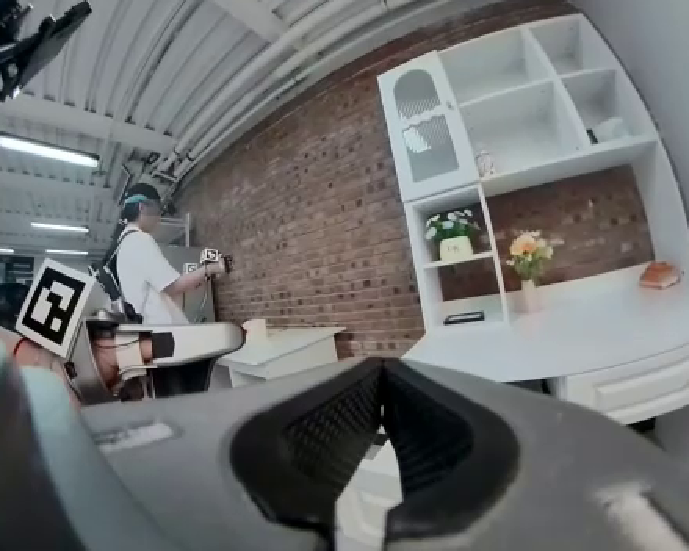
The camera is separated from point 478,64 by 712mm.
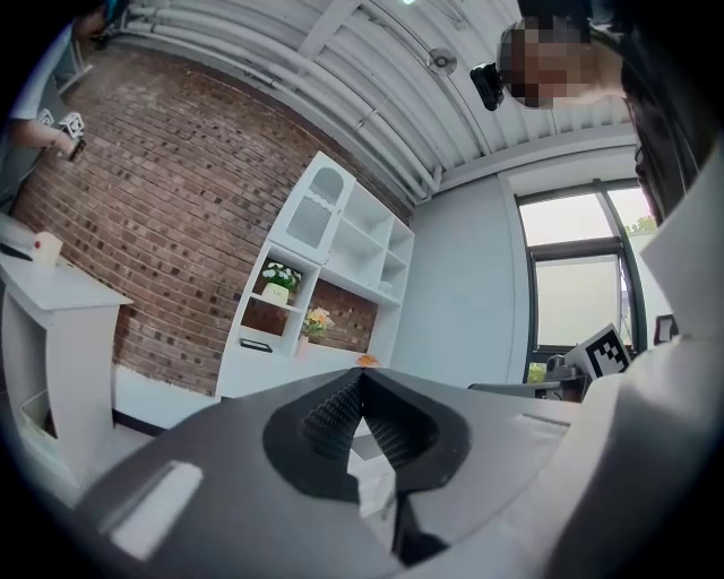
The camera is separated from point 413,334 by 1447mm.
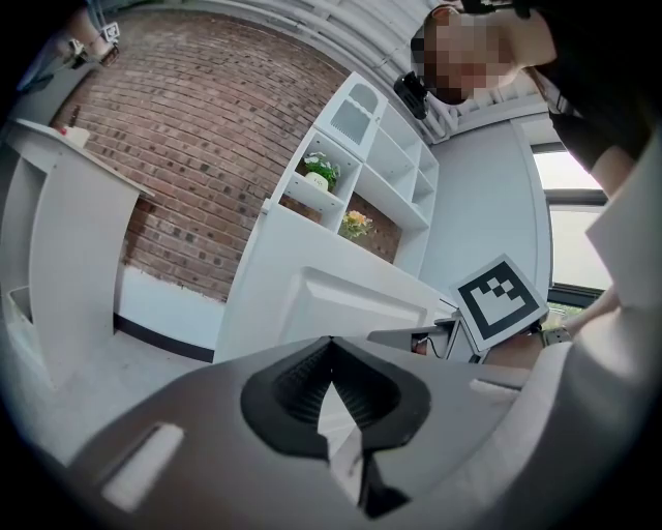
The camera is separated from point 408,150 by 1026mm.
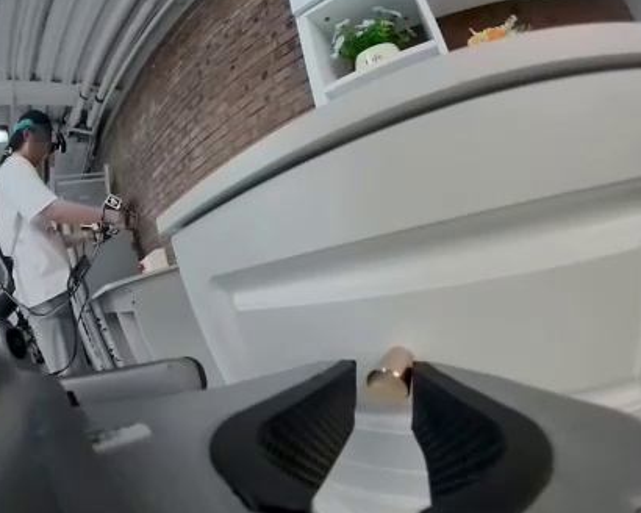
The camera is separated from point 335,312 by 120mm.
